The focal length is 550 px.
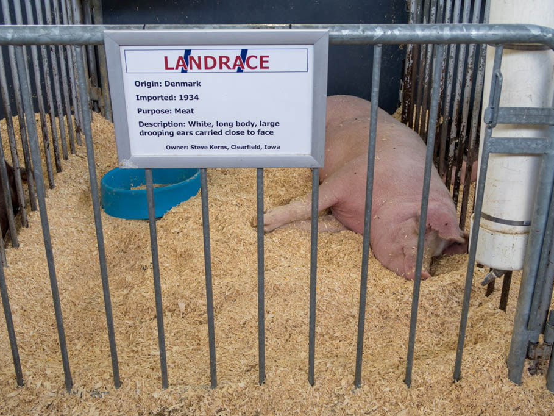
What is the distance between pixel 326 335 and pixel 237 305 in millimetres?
483

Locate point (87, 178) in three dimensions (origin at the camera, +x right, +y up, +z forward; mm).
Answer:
(-1445, 225, 4131)

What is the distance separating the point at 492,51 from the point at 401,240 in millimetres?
1514

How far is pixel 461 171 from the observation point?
14.1 feet

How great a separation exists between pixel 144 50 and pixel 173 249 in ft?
5.83

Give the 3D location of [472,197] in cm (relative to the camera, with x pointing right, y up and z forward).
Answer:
(148, 8, 417)

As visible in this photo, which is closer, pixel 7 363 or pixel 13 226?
pixel 7 363

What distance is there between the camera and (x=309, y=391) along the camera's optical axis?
2.11 m

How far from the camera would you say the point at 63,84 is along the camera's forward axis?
4.01 meters

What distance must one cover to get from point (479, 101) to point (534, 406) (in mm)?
2467

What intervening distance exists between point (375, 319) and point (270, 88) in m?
1.38

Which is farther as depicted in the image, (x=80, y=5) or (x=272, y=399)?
(x=80, y=5)

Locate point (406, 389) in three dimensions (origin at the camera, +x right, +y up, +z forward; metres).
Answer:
(0.50, -0.70, 2.13)

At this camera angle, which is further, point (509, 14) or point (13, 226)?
point (13, 226)

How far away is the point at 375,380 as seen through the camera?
7.13ft

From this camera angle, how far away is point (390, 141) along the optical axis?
13.6 feet

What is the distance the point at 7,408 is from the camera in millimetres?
2053

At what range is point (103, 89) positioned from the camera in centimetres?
475

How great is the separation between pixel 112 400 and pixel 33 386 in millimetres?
345

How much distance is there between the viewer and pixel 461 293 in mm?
2854

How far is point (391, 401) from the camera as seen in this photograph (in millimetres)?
2094

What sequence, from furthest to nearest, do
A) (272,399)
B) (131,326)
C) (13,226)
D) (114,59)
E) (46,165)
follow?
(46,165) > (13,226) > (131,326) > (272,399) > (114,59)

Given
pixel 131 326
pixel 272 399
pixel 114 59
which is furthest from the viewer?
pixel 131 326
